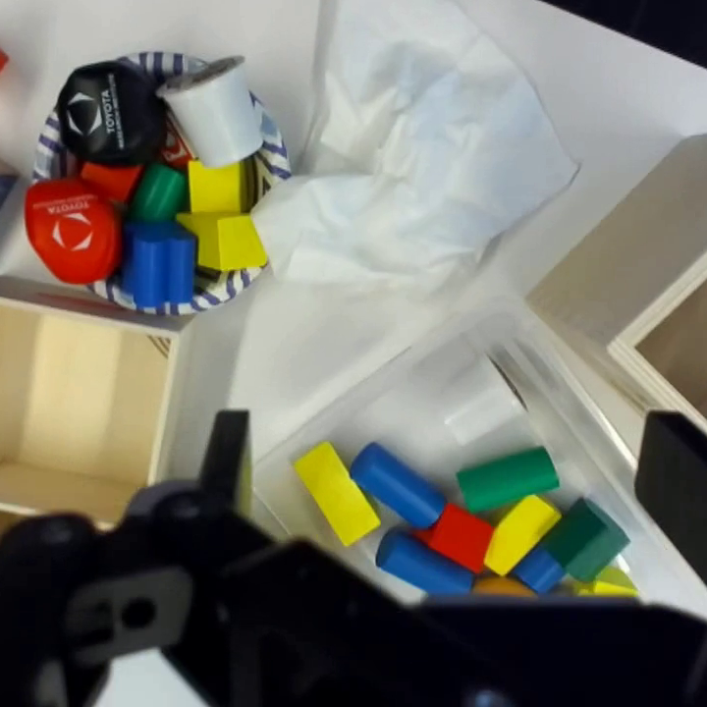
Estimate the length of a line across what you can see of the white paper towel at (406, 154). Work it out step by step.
Real size ≈ 15.2 cm
Endpoints: (313, 122), (544, 201)
Size in the image = sqrt((544 - 313)^2 + (201 - 122)^2) = 244 px
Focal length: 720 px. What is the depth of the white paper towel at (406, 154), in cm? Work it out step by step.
Depth = focal length * real size / size in the image = 720 * 15.2 / 244 = 44.9 cm
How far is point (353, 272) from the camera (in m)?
0.43
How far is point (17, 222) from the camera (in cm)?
45.5
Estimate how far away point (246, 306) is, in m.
0.46
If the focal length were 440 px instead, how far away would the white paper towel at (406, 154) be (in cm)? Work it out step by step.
Depth = focal length * real size / size in the image = 440 * 15.2 / 244 = 27.4 cm
